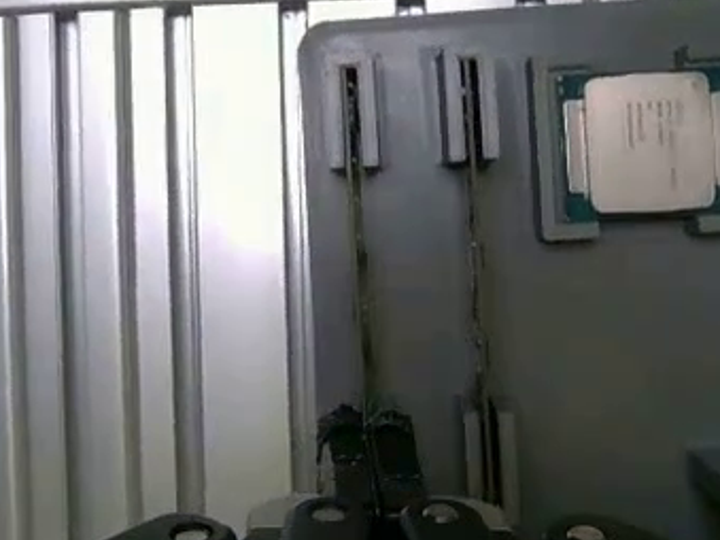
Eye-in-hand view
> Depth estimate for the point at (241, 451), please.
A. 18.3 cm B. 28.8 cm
B
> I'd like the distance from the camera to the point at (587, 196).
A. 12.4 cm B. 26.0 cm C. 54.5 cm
B
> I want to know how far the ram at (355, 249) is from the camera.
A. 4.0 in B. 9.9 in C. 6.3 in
B
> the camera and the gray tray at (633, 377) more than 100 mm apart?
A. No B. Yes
B
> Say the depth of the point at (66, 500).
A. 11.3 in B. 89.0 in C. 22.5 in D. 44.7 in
A
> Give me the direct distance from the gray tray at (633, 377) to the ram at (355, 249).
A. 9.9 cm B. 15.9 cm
A
